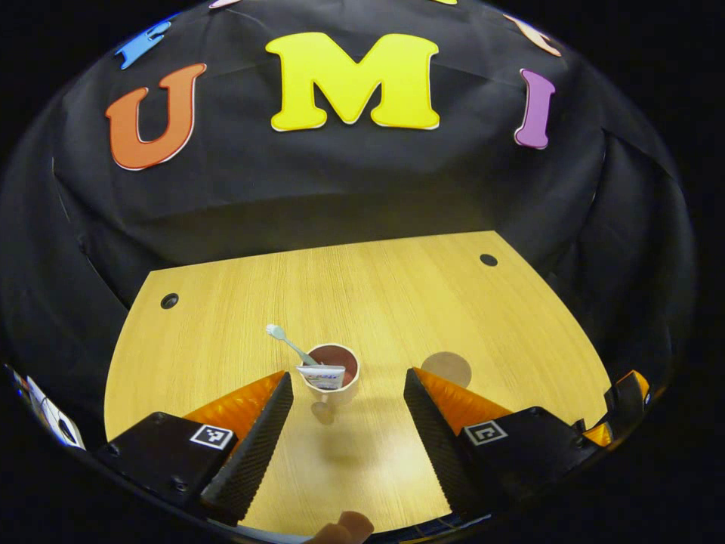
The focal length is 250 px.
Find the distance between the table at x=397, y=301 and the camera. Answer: Somewhere near 48.4cm.
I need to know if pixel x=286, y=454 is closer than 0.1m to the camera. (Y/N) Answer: N
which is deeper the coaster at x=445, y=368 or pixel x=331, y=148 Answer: Pixel x=331, y=148 lies farther out.
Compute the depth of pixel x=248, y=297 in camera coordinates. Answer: 48.2cm or so.
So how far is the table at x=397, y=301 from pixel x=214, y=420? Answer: 43.4cm
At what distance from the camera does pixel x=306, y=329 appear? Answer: Somewhere near 42.5cm.
